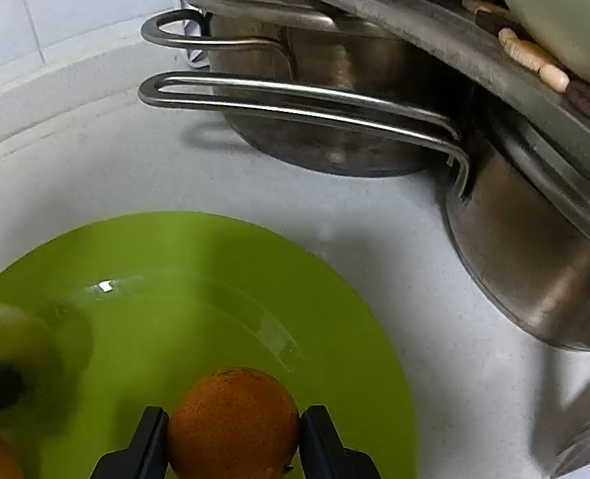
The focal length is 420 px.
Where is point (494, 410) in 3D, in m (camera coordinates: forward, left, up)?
(0.166, -0.096, -0.074)

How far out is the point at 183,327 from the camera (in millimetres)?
179

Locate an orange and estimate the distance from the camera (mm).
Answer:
(232,435), 95 mm

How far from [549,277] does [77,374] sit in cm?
22.1

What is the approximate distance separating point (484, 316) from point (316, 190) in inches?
4.80

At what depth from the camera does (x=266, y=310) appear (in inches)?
7.10

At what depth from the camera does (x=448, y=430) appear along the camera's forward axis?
0.522 ft

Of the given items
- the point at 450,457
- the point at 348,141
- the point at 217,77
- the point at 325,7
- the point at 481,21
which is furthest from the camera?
the point at 348,141

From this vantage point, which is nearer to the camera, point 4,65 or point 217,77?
point 217,77

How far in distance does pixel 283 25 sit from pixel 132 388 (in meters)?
0.181

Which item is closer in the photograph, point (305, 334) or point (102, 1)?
point (305, 334)

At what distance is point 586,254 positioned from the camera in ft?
0.481

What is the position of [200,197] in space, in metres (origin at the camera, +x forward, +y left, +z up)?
(0.244, 0.056, 0.026)

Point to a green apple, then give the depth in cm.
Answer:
(7,341), 12.3 cm

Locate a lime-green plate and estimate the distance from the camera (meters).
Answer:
(202, 260), 0.194 meters

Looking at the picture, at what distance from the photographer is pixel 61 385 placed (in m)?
0.151

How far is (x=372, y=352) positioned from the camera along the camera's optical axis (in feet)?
0.525

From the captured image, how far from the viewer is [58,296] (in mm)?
179

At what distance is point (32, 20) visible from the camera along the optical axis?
0.843 feet

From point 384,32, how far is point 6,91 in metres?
0.292
